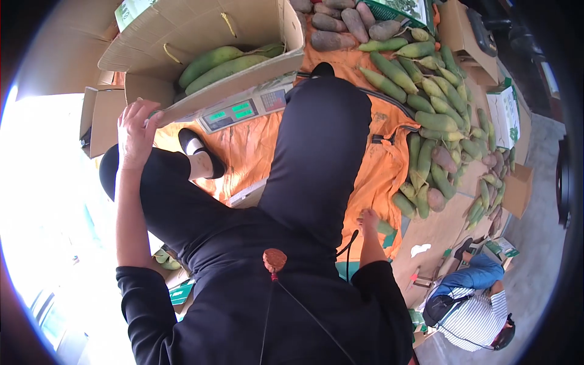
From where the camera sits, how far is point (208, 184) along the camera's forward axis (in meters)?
0.695

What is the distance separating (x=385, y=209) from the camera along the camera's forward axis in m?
0.730

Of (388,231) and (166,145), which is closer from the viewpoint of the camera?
(166,145)

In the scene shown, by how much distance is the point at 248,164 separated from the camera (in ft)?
2.108

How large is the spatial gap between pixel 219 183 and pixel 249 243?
1.497ft

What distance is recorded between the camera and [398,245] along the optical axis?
2.499 ft

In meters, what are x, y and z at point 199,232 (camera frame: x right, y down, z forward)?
(-0.185, 0.109, 0.355)

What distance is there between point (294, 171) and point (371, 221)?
46.4cm

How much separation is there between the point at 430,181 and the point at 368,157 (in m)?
0.284

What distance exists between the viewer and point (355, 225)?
771 mm

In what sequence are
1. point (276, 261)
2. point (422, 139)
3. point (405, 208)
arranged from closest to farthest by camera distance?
point (276, 261) → point (422, 139) → point (405, 208)

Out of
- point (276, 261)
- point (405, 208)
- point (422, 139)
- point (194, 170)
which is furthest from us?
point (405, 208)

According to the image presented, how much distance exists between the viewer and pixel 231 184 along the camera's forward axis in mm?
681

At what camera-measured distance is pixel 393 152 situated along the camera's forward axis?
2.097ft

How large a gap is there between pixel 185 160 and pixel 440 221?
3.910 ft

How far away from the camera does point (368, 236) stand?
527 mm

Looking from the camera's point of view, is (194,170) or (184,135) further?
(184,135)

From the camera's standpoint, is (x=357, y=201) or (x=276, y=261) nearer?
(x=276, y=261)

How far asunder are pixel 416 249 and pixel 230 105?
3.718 ft

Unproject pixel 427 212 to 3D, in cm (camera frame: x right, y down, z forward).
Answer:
(60.1, 13.1, 62.4)

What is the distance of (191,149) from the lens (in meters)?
0.590

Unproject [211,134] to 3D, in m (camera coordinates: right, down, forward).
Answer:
(-0.274, -0.170, 0.630)

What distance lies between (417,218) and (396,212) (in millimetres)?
146
